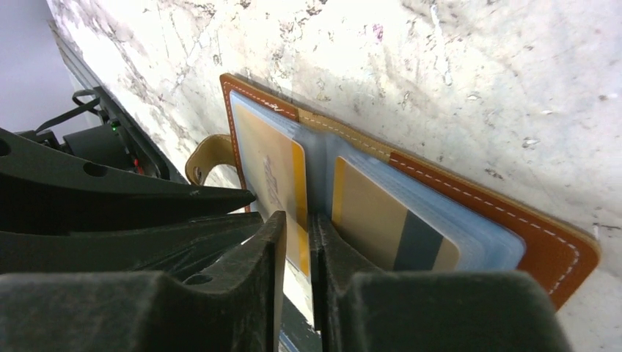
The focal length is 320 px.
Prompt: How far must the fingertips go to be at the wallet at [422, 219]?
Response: approx. 6.8 centimeters

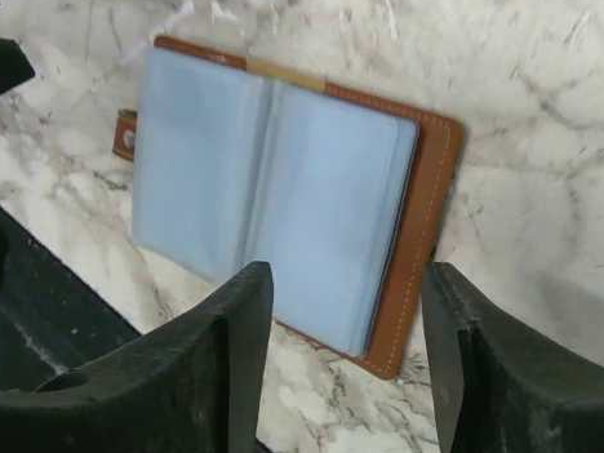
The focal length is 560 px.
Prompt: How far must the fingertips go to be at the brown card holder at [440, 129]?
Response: approx. 6.9 centimeters

